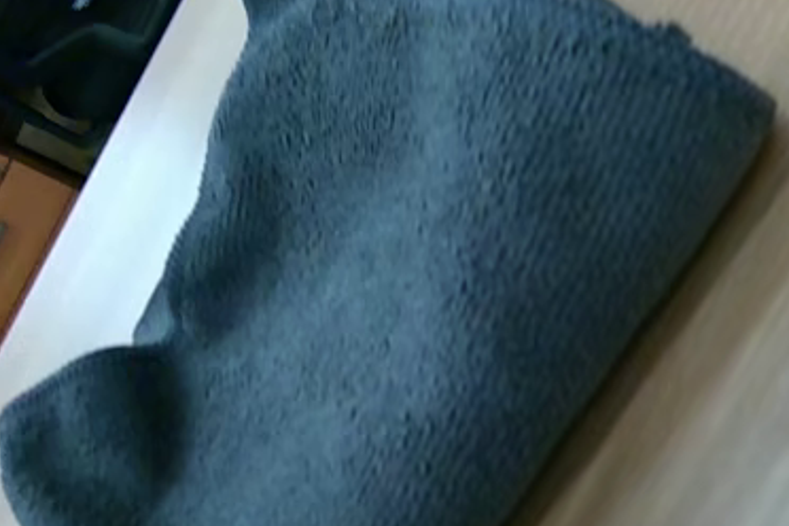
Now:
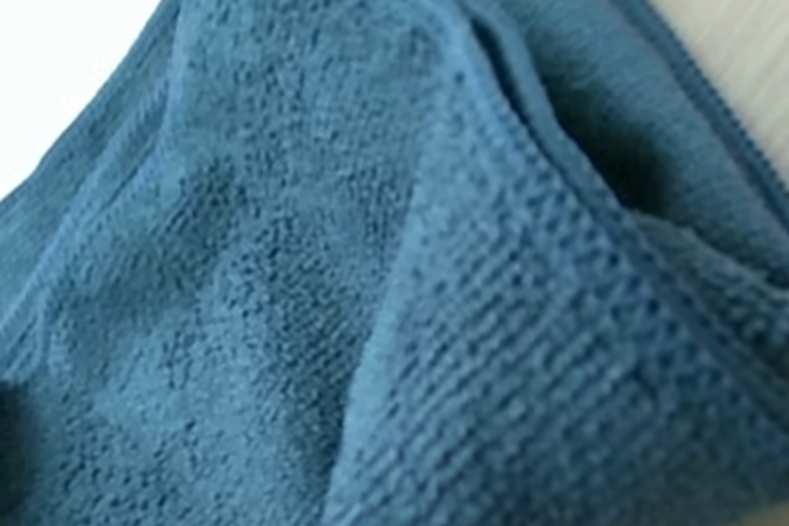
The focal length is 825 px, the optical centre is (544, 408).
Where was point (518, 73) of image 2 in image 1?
out of view
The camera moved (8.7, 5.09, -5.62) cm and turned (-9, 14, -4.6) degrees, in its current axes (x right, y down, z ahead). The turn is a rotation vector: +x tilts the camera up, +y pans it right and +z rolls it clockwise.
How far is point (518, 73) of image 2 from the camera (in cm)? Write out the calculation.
Same point in image 1: out of view, so can't triangulate
Depth by eye ≈ 12.4 cm
